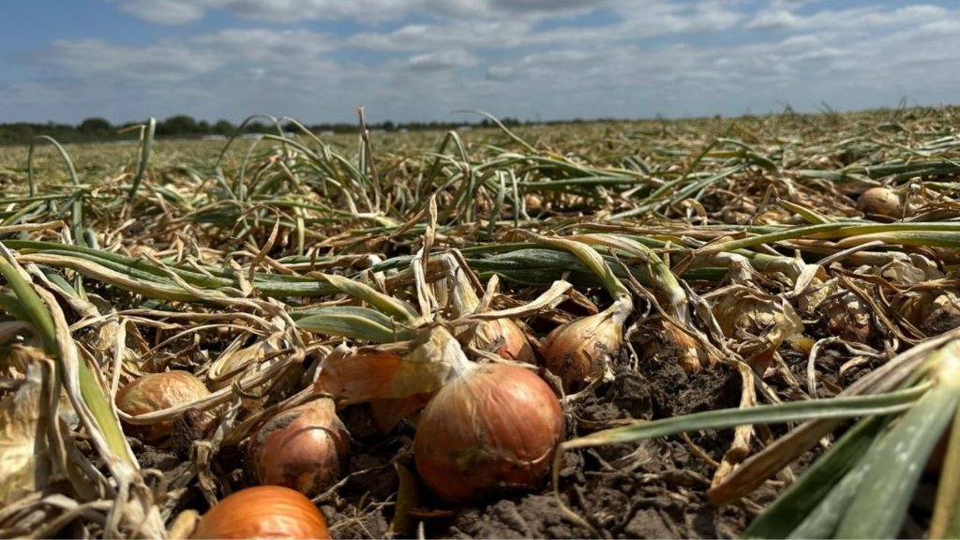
Side to side, the width of the brown onion located at (487, 432) is about 75 millimeters.
